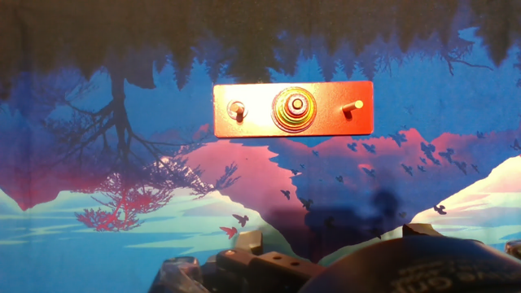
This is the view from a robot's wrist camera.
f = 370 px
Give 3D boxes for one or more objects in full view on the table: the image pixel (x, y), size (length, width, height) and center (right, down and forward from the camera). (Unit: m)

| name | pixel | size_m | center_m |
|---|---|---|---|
| red rectangular block | [347, 107] | [0.178, 0.060, 0.069] | [0.037, -0.041, 0.388] |

